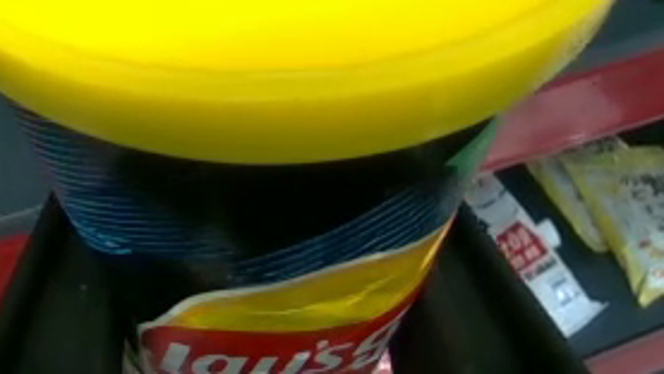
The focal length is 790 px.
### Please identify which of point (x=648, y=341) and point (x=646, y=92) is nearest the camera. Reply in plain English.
Looks like point (x=646, y=92).

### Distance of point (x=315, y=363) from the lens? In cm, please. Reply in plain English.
The camera is 8.7 centimeters from point (x=315, y=363).

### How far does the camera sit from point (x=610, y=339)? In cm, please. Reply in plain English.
Looks like 82.9 centimeters.

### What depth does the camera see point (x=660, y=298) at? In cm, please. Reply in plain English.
Approximately 87.2 centimeters.

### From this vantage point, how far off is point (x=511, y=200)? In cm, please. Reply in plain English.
The depth is 87.6 centimeters.

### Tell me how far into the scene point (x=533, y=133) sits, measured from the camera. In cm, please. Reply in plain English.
The depth is 43.6 centimeters.

